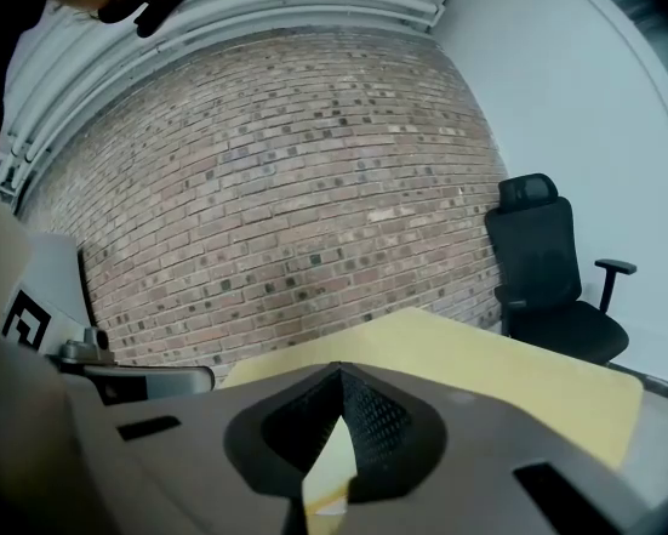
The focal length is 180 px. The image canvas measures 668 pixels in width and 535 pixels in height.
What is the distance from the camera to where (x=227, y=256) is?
0.711 m

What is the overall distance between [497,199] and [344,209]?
0.999m

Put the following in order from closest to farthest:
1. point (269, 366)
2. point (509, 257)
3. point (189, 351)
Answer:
point (269, 366) → point (189, 351) → point (509, 257)

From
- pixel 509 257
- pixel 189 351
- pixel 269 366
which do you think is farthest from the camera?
pixel 509 257

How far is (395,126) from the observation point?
2.601ft

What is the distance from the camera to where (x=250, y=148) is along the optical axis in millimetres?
715

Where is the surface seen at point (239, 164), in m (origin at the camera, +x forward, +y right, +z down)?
(0.711, -0.418, -0.459)

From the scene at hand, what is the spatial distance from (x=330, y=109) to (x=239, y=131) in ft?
1.463

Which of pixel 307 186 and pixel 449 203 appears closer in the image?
pixel 307 186

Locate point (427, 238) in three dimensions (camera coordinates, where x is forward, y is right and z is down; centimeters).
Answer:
(81.6, 44.6, -14.4)

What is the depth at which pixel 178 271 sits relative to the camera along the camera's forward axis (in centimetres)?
68.5

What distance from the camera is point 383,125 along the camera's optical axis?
2.576 feet

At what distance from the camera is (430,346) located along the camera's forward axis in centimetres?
34.1

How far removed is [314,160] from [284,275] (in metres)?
0.518

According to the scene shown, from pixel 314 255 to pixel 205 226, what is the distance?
0.495 m

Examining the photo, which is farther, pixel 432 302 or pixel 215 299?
pixel 432 302

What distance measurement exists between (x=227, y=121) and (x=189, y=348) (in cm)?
109.9

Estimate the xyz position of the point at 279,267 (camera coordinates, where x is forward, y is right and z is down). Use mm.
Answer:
(738, -224, -1)

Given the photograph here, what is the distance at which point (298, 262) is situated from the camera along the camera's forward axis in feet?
2.450

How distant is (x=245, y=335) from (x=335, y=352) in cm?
47.9

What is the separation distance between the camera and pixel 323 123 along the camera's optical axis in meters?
0.751

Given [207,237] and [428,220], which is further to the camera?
[428,220]

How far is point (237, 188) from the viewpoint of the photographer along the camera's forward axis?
712 millimetres
